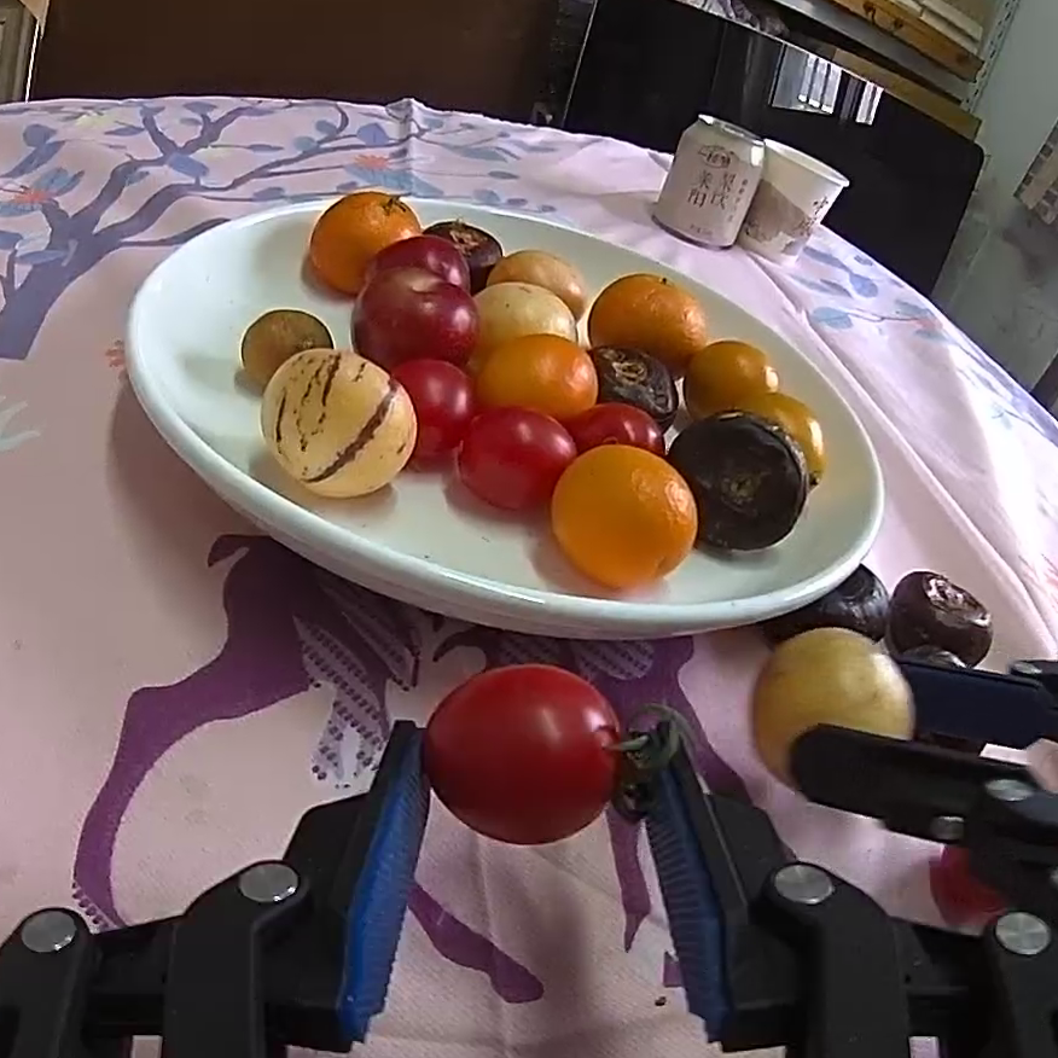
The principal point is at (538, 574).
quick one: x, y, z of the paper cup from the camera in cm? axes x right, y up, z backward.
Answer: (19.3, 27.0, -47.5)
